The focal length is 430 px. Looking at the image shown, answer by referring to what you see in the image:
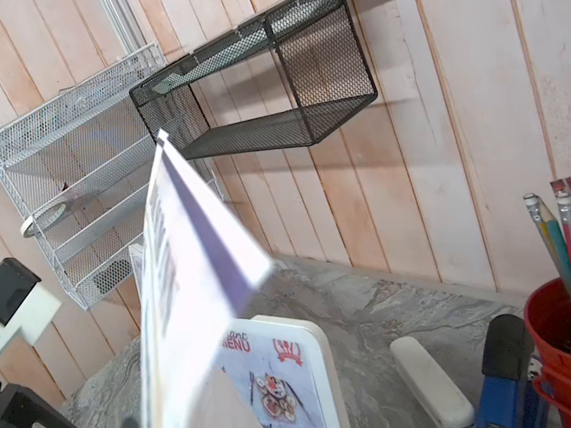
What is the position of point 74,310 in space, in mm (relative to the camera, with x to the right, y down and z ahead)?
(-391, 173, 730)

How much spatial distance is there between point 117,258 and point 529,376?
0.543m

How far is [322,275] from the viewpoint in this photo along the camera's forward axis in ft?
2.460

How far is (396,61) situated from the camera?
553 mm

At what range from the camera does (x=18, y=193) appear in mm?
606

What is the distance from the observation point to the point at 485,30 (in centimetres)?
48.5

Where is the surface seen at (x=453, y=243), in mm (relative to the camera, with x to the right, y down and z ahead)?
(197, 33, 638)

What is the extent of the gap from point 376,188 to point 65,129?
478mm

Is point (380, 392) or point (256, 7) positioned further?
point (256, 7)

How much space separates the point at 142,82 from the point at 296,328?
0.484 m

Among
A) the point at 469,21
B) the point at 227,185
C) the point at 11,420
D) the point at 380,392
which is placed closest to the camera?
the point at 11,420

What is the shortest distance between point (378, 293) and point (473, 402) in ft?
0.641

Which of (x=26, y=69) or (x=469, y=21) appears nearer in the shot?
(x=469, y=21)

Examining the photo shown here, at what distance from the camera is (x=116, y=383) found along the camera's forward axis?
0.679 meters

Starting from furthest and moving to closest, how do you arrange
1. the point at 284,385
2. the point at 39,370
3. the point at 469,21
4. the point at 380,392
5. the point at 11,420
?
the point at 39,370, the point at 380,392, the point at 469,21, the point at 284,385, the point at 11,420

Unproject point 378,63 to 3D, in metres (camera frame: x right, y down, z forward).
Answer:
(0.101, -0.169, 0.564)

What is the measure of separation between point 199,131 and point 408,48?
35.8cm

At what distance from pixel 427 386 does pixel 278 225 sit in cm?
43.5

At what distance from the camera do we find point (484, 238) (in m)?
0.607

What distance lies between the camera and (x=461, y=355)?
1.758 feet

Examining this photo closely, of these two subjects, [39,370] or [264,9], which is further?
[39,370]

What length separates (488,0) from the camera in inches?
18.50

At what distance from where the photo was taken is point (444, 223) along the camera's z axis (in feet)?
2.070
